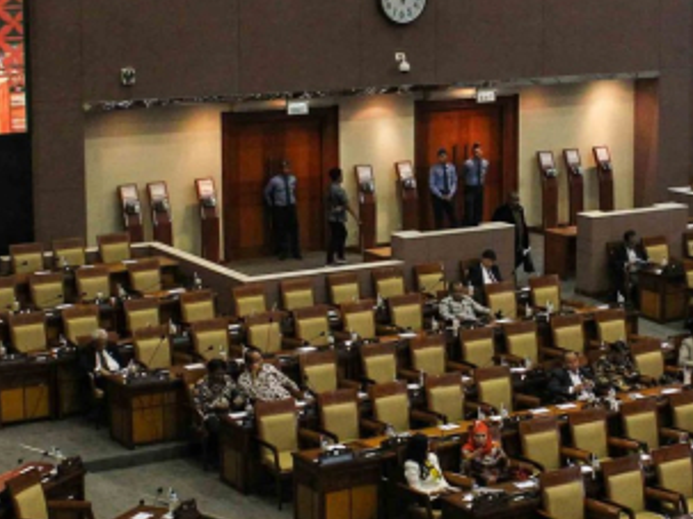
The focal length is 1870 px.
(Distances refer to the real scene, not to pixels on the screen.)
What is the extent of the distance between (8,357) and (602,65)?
1130 centimetres

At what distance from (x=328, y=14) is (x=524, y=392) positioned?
792 cm

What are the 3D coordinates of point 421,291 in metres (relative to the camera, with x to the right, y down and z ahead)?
(0.78, 0.33, 19.34)

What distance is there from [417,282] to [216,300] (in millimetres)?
2275

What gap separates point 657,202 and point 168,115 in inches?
284

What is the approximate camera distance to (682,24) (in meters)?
25.6

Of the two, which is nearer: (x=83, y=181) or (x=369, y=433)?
(x=369, y=433)

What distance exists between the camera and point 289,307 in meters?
18.8

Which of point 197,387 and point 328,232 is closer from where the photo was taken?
point 197,387

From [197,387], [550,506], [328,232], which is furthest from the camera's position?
[328,232]

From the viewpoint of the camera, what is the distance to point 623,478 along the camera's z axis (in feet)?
44.0

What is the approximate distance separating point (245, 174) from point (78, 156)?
112 inches

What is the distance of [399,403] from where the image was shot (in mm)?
15161

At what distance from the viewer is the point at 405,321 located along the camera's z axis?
59.5 feet

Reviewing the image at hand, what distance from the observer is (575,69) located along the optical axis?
976 inches

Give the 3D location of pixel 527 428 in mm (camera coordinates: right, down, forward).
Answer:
(1377, 1290, 14196)

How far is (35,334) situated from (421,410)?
12.9ft

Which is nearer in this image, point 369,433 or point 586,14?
point 369,433

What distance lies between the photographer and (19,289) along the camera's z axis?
19028 mm

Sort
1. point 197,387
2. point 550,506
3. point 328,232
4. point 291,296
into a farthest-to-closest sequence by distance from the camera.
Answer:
point 328,232 > point 291,296 > point 197,387 > point 550,506

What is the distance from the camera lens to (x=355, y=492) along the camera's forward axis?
551 inches

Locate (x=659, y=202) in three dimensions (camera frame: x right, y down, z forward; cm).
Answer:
(435, -79, 2584)

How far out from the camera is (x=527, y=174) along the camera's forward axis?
84.2ft
